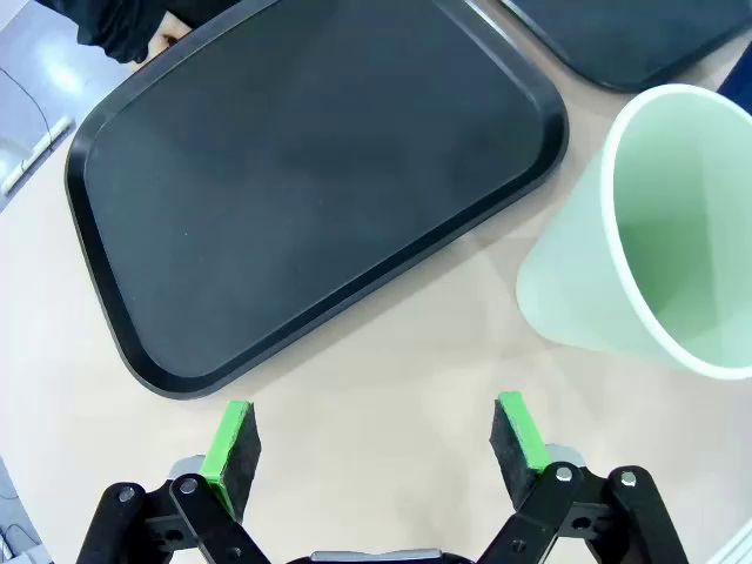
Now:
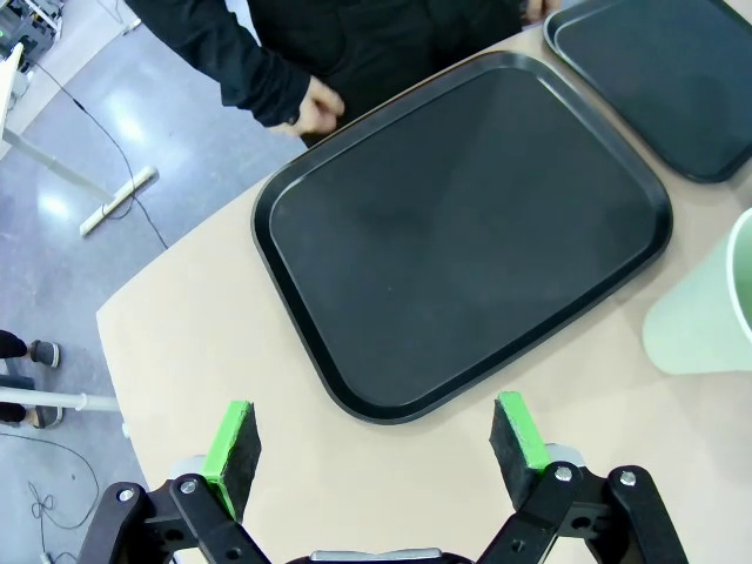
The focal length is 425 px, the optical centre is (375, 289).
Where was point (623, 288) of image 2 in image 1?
[491, 224]
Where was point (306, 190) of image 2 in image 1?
[120, 126]
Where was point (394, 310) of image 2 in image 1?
[194, 259]
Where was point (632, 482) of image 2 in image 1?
on the gripper
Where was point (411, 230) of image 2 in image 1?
[219, 160]
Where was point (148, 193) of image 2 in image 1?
[65, 144]
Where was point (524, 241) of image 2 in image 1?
[354, 164]
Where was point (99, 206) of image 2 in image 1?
[18, 162]
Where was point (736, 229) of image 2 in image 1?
[624, 118]
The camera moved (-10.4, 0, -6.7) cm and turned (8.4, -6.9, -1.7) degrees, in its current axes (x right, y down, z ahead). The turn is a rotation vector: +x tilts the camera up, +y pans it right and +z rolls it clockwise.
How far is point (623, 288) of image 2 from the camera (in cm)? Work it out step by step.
In image 1: (491, 224)
Lens distortion: too large to triangulate
Depth ~ 31.3 cm
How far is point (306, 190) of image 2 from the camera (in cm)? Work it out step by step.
In image 1: (120, 126)
Lens distortion: too large to triangulate
Depth ~ 39.8 cm
